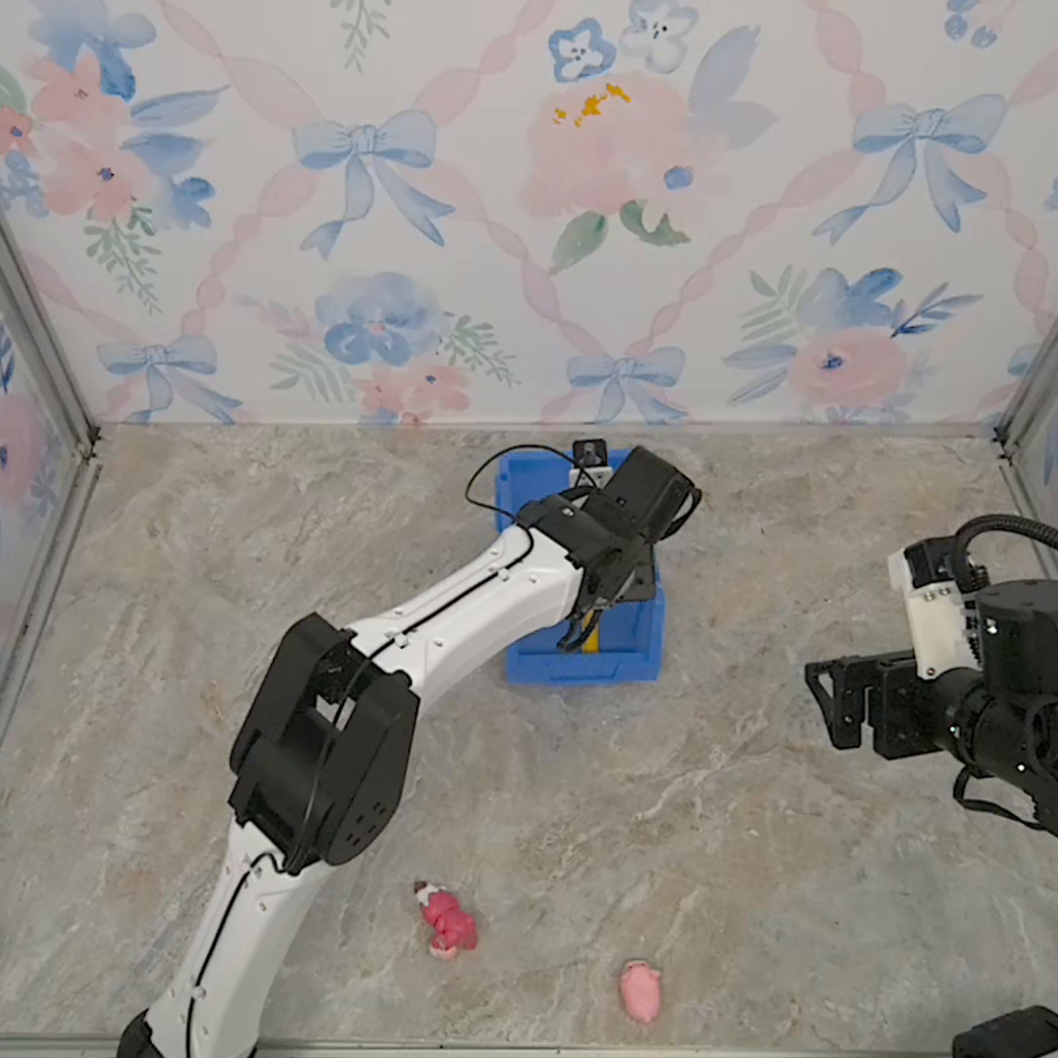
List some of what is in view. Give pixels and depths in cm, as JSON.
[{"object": "pink strawberry toy", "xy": [449, 929], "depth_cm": 81.8}, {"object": "pink pig toy", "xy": [641, 984], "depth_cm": 80.8}]
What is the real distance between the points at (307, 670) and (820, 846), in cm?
56.6
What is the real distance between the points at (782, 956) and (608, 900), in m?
0.15
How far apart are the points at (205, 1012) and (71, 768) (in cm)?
40.0
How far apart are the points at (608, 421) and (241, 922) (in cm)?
81.4
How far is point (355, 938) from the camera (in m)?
0.85
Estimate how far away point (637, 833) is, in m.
0.91
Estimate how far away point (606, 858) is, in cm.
89.3
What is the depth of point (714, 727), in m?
0.97
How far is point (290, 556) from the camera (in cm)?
110.5
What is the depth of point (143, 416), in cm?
124.7
